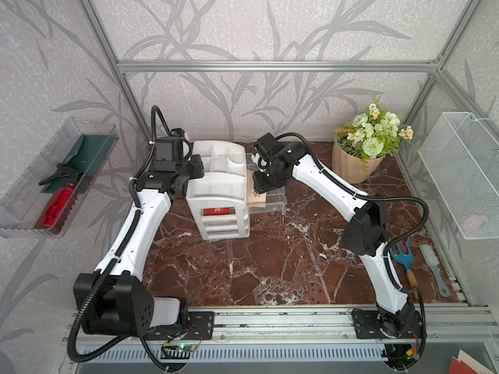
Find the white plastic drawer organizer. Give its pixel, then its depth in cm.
(218, 199), 74.2 cm
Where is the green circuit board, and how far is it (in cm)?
(182, 347), 72.1 cm
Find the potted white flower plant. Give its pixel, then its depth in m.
(372, 135), 0.848 m
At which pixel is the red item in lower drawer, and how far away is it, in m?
(212, 211), 0.905 m
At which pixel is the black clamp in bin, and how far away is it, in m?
(74, 174), 0.668 m
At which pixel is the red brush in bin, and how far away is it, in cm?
(54, 216), 57.5 cm
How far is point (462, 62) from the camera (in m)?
0.877
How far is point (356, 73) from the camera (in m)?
1.013
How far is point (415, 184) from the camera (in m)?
1.131
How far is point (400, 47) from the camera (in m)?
0.936
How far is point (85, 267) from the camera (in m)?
0.826
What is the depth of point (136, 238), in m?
0.459
